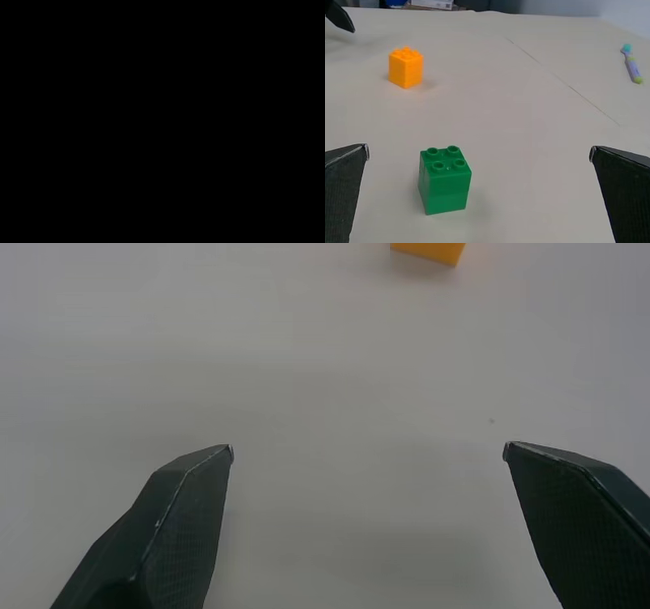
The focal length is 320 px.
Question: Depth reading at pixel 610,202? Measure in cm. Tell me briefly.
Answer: Estimated at 9.1 cm.

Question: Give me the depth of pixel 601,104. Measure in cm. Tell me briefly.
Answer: 43.9 cm.

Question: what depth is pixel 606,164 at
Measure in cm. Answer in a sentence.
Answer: I'd estimate 9.4 cm.

